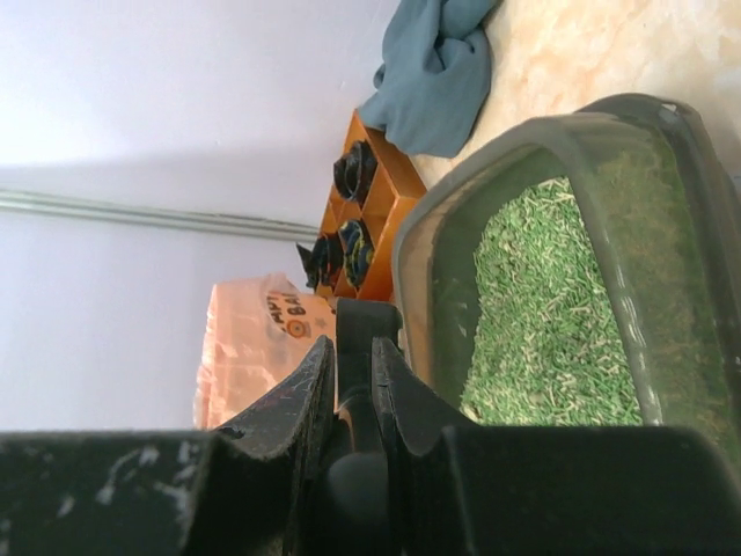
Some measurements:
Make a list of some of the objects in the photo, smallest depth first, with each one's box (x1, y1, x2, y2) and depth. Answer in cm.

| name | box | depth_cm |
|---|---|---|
| green pellet litter | [462, 178, 641, 425] | 31.9 |
| orange plastic bag | [195, 273, 336, 429] | 44.7 |
| blue-gray cloth | [359, 0, 500, 158] | 45.7 |
| orange wooden shelf | [316, 111, 426, 302] | 56.6 |

